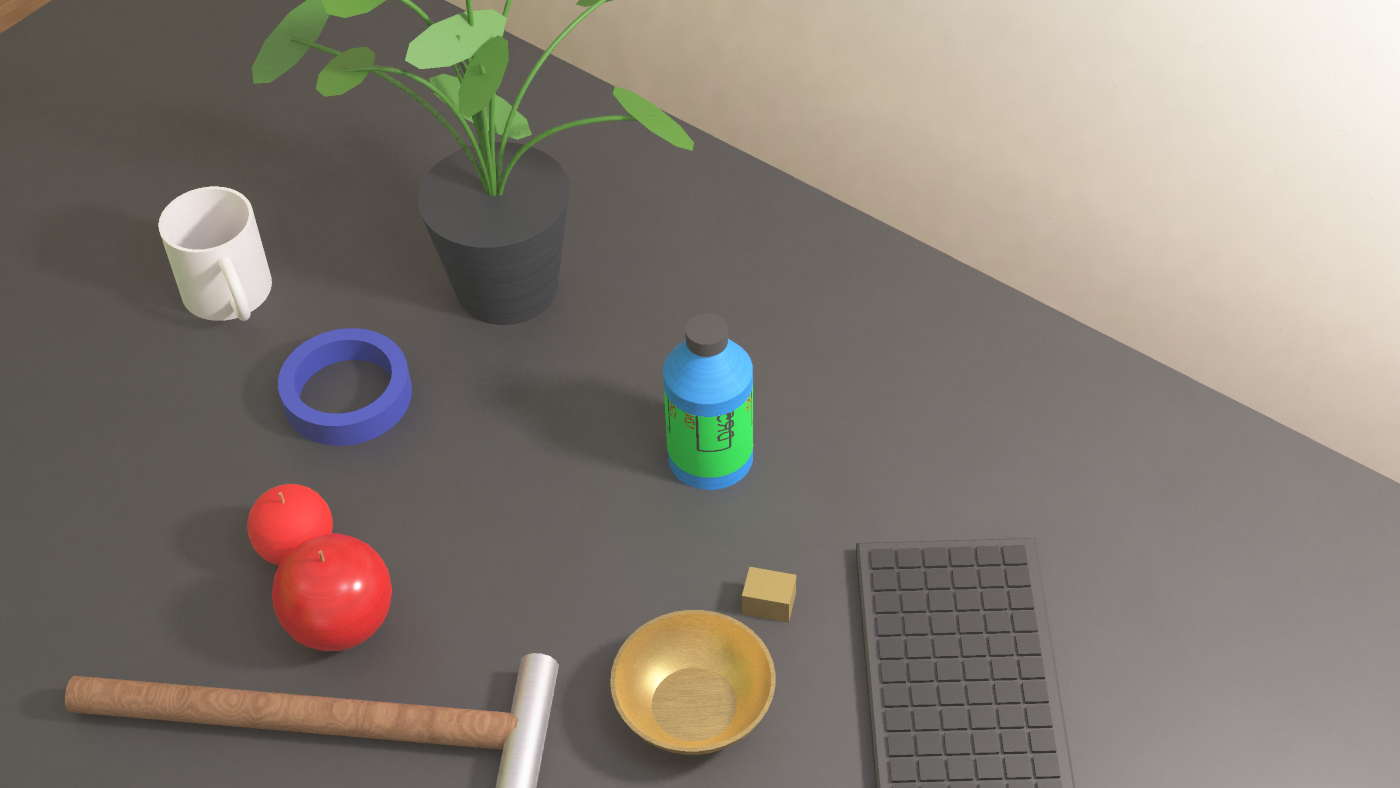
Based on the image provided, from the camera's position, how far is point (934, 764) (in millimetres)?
1286

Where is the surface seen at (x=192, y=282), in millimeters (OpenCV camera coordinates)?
(-405, -89, 1553)

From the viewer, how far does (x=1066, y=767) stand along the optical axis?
4.218 feet

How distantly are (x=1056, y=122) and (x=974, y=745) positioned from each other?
0.618m

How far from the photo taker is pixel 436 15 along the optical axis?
183.1cm

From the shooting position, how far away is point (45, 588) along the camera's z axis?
4.646 feet

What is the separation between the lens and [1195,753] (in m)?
1.306

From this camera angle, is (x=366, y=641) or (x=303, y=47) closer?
(x=366, y=641)

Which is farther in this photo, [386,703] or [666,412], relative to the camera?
[666,412]

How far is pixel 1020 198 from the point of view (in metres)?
1.768

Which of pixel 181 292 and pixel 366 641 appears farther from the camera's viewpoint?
pixel 181 292

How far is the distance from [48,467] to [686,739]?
21.59 inches

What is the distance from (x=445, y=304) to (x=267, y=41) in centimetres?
25.4

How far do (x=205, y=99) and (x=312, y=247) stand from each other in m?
0.226

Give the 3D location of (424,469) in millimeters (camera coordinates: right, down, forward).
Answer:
(-210, 57, 1479)

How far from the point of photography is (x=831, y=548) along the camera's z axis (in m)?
1.422

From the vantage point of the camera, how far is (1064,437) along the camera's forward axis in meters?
1.484
